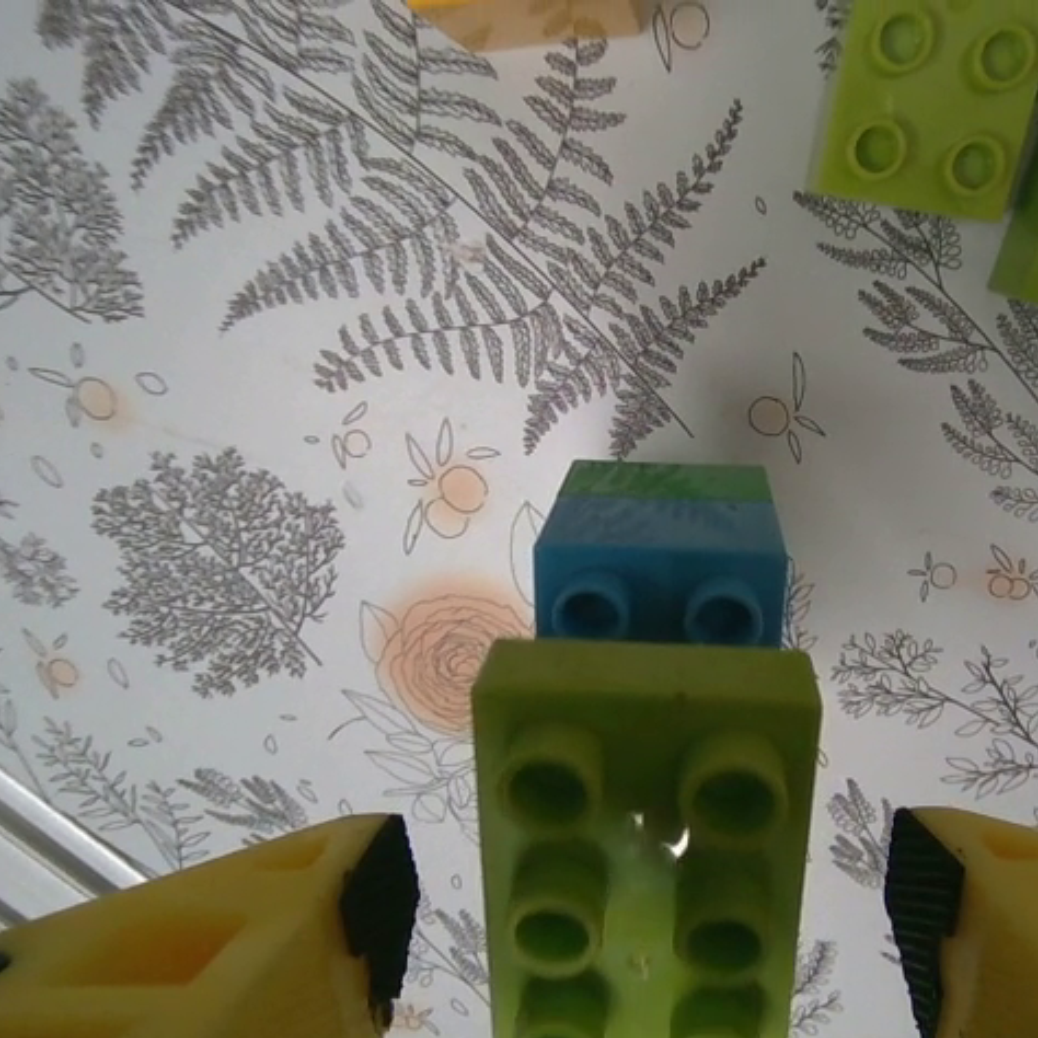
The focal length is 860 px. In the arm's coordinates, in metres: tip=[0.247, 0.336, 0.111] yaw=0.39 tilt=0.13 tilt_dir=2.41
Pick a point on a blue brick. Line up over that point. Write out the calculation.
Blue brick: pixel (662, 574)
Spot straight below the gripper: (652, 850)
Error right in the image ≈ 0.000 m
Error up in the image ≈ 0.024 m
Image right, in the arm's axes = (cos(yaw), sin(yaw)) = (cos(0.39), sin(0.39)) = (0.925, 0.380)
Image up, in the arm's axes = (-sin(yaw), cos(yaw)) = (-0.380, 0.925)
Move = error right × image right + error up × image up = 0.000 × (0.925, 0.380) + 0.024 × (-0.380, 0.925) = (-0.009, 0.022) m
Target = tip + move = (0.247, 0.336) + (-0.009, 0.022) = (0.238, 0.358) m
Length of the move = √((-0.009)² + 0.022²) = 0.024 m
Already lined up (within 0.02 m)? 0.024 ≥ 0.02, so no
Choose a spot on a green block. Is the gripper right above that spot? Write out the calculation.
Green block: pixel (647, 842)
Spot straight below the gripper: (652, 850)
Error right in the image ≈ 0.000 m
Error up in the image ≈ 0.005 m
Image right, in the arm's axes = (cos(yaw), sin(yaw)) = (cos(0.39), sin(0.39)) = (0.925, 0.380)
Image up, in the arm's axes = (-sin(yaw), cos(yaw)) = (-0.380, 0.925)
Move = error right × image right + error up × image up = 0.000 × (0.925, 0.380) + 0.005 × (-0.380, 0.925) = (-0.002, 0.005) m
Target = tip + move = (0.247, 0.336) + (-0.002, 0.005) = (0.245, 0.341) m
Length of the move = √((-0.002)² + 0.005²) = 0.005 m
Lined up (within 0.02 m)? 0.005 < 0.02, so yes
